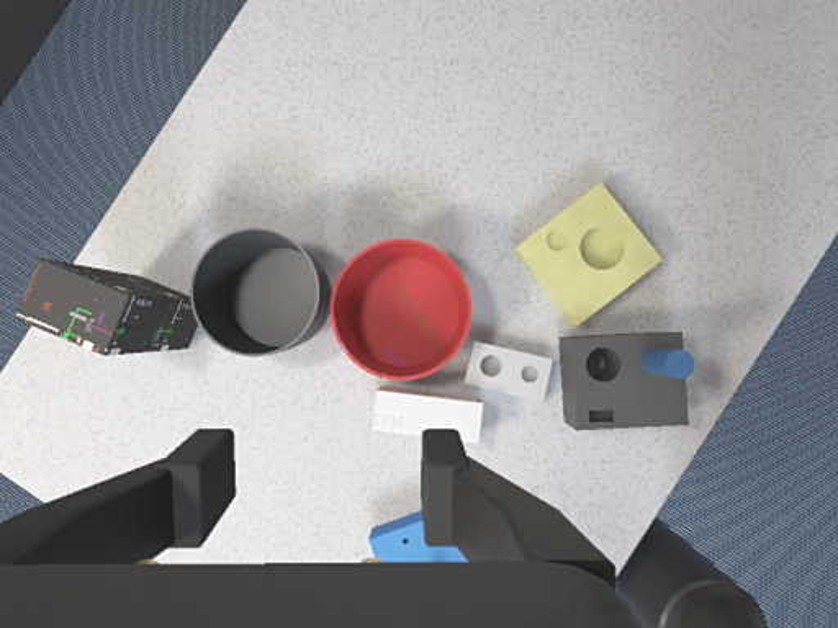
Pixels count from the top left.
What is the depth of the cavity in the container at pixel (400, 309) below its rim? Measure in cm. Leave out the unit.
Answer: 5.0
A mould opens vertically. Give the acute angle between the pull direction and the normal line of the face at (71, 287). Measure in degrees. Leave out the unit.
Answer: 0
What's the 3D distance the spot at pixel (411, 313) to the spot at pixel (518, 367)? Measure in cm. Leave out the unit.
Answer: 10.3
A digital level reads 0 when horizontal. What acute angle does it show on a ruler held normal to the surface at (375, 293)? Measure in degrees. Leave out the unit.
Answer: 90
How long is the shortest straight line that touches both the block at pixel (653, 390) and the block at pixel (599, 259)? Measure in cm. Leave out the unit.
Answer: 1.0
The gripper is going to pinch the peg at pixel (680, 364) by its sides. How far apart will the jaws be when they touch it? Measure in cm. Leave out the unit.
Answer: 2.1
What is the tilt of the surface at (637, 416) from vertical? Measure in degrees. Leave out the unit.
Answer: 90
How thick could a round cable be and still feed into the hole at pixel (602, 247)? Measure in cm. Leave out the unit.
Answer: 3.7
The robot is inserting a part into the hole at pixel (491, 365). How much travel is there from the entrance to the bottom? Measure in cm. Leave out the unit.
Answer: 1.2
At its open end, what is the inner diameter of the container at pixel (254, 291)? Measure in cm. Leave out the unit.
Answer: 9.4
